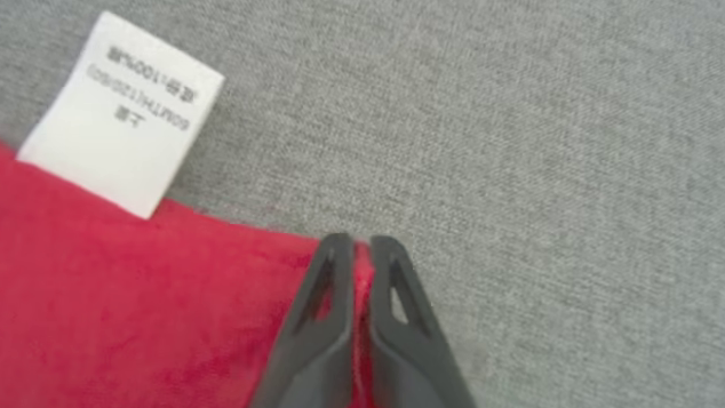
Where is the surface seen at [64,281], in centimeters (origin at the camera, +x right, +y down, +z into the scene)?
(-5.7, 1.5, 10.5)

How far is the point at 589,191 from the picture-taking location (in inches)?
5.46

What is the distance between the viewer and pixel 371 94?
13.5cm

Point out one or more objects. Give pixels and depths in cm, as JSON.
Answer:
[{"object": "red hem", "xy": [226, 297], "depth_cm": 10.9}, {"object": "white care label", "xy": [124, 113], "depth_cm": 10.6}]

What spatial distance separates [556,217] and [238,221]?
0.073m

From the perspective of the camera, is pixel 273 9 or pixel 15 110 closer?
pixel 15 110

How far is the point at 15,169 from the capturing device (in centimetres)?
10.9

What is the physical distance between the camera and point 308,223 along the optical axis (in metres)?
0.122

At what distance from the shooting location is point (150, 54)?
4.17 inches

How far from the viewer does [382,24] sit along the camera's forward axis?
5.63 inches

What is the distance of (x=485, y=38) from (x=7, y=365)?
13.0cm

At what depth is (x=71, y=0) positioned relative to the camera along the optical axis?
0.422 ft

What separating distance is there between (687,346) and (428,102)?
0.082m

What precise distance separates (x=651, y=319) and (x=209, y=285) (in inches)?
3.88

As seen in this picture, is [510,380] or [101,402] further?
[510,380]

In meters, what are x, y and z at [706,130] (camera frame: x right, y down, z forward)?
(0.091, -0.019, 0.153)

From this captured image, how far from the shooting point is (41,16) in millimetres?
126

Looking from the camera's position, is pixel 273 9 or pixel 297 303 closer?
pixel 297 303
